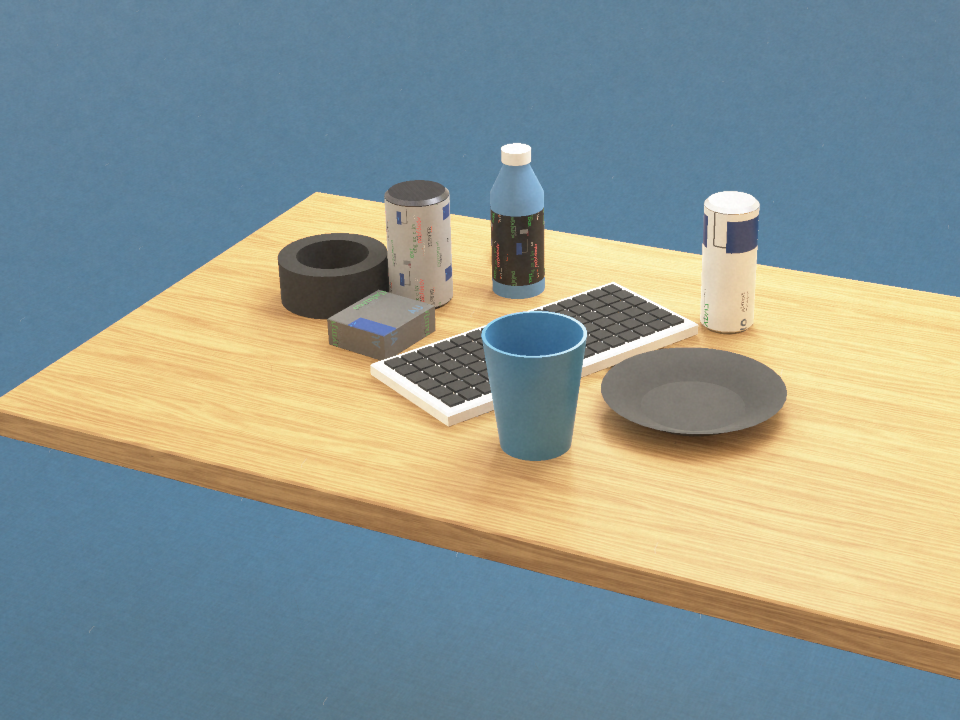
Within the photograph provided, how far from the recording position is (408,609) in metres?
2.316

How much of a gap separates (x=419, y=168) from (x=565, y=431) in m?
2.420

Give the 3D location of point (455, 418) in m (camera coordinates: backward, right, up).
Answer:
(-1.532, -0.022, -0.053)

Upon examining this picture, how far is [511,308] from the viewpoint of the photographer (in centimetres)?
175.3

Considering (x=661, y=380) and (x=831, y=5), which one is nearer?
(x=661, y=380)

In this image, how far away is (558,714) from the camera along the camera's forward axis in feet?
6.917

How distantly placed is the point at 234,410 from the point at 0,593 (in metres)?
0.959

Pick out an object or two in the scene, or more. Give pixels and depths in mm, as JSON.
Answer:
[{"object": "cup", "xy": [534, 382], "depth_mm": 1429}, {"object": "bottle", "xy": [517, 227], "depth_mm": 1736}]

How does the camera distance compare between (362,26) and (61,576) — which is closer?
(61,576)

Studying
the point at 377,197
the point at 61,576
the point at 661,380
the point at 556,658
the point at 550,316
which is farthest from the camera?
the point at 377,197

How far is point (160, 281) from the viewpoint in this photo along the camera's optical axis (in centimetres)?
331.4

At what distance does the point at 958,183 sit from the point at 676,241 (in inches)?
27.29

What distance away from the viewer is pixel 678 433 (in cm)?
149.9

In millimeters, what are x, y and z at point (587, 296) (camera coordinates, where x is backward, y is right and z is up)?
(-1733, 110, 65)

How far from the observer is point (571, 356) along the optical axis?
142.8 cm

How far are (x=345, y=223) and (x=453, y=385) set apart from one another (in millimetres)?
460

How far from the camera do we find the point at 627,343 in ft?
5.388

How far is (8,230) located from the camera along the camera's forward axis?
3569 millimetres
